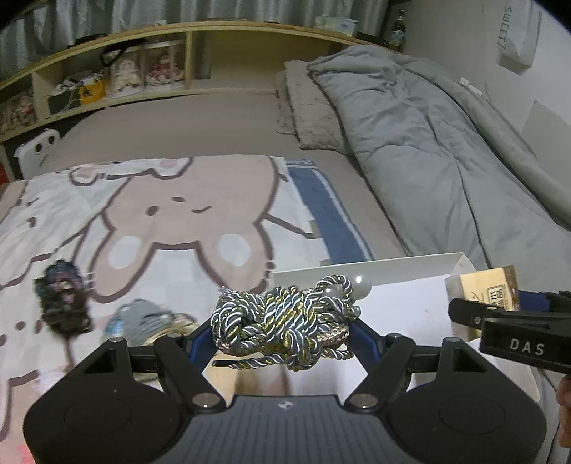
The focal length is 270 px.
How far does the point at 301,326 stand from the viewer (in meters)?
0.13

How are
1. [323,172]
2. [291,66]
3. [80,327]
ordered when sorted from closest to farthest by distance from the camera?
[80,327] → [323,172] → [291,66]

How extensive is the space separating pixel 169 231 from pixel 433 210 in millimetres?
446

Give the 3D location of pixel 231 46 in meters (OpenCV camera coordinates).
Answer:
(-0.240, -0.961, 0.893)

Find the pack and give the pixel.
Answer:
(489, 289)

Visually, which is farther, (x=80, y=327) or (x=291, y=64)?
(x=291, y=64)

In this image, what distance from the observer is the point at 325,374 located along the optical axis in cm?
26.9

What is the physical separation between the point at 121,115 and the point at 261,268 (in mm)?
799

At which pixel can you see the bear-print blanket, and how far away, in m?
[143,214], 0.396 m

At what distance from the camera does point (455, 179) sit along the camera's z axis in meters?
0.43

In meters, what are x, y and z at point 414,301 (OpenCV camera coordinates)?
(0.185, 0.059, 0.346)

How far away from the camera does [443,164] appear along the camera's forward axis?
0.46 metres

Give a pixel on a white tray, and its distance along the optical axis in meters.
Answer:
[393, 268], 0.341 meters

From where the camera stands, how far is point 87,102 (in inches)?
28.93

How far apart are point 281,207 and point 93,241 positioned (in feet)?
1.04

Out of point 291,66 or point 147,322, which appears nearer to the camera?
point 147,322

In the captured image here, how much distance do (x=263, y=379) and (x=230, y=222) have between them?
0.807 ft

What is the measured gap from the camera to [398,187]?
0.47m

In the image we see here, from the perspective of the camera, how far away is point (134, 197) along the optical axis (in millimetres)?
418

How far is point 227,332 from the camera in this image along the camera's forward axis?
0.12m
